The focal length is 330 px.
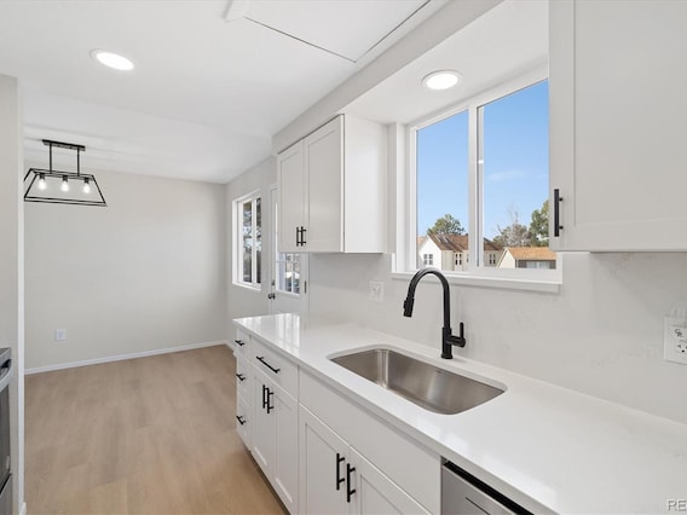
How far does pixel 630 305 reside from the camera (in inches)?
38.4

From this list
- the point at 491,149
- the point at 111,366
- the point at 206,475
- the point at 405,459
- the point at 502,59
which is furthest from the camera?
the point at 111,366

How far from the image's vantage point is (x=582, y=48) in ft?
2.70

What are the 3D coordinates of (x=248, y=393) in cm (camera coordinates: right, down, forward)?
(-60, 88, 217)

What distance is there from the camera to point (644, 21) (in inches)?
28.5

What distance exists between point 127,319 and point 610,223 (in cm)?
509

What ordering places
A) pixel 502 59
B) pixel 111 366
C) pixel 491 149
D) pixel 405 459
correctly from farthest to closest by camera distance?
pixel 111 366, pixel 491 149, pixel 502 59, pixel 405 459

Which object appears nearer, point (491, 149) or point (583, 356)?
point (583, 356)

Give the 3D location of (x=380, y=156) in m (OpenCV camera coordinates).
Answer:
(0.23, -0.60, 1.98)

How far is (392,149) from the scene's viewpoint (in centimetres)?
196

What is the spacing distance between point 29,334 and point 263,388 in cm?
367

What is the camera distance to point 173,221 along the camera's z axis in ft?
15.4

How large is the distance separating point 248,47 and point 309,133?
686mm

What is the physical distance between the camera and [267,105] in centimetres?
216

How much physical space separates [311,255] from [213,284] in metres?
2.77

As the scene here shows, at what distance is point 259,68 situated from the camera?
1.72m

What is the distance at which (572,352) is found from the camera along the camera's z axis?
111cm

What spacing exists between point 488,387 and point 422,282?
587 mm

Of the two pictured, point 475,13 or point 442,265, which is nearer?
point 475,13

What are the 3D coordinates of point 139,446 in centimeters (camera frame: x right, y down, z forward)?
(-146, 136, 246)

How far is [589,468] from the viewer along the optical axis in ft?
2.34

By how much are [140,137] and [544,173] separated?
10.5 feet

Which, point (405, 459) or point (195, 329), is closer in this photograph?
point (405, 459)
